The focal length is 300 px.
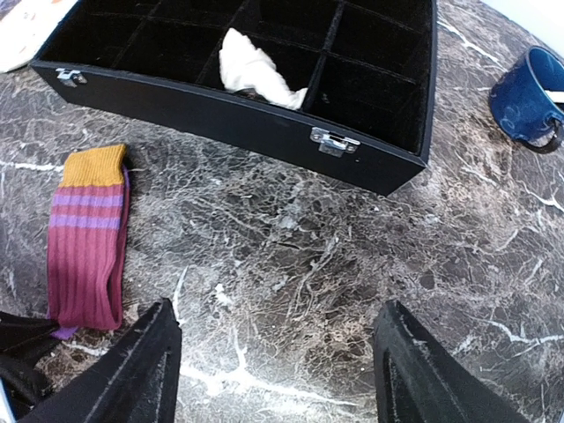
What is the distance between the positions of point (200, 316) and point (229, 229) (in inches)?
2.96

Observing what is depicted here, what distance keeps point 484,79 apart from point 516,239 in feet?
0.65

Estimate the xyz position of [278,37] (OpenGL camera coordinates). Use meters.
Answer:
(0.005, 0.180, -0.275)

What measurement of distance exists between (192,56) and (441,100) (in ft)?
0.86

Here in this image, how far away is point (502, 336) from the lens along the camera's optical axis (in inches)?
8.83

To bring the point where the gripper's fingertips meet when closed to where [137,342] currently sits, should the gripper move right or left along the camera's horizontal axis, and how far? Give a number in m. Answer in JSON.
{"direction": "left", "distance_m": 0.031}

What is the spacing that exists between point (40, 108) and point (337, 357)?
0.41m

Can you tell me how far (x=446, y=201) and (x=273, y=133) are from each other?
17.4 cm

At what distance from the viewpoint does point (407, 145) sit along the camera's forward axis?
0.20 meters

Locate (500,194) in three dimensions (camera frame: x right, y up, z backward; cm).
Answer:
(23.9, 1.9, -25.6)

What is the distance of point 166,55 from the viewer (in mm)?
269

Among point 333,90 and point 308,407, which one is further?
point 333,90

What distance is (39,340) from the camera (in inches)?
7.31

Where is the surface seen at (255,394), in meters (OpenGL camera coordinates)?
(-0.015, -0.148, -0.215)

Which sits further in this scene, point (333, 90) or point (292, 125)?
point (333, 90)

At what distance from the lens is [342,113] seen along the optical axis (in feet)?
0.86

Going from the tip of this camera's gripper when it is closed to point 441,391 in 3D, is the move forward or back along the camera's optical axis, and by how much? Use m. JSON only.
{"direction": "back", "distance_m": 0.037}

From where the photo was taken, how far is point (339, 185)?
253 mm

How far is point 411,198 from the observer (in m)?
0.25

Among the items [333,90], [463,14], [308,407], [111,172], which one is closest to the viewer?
[308,407]

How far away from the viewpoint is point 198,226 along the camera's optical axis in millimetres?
244

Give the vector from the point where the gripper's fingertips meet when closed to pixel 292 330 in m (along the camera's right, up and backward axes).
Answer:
(0.014, -0.063, -0.147)

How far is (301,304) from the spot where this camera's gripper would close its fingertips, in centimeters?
15.9

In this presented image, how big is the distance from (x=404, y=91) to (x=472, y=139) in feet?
0.37

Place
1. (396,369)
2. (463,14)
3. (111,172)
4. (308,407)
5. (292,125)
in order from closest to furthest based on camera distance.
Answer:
(396,369) < (292,125) < (308,407) < (111,172) < (463,14)

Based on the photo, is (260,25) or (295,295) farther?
(260,25)

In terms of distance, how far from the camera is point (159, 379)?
0.223ft
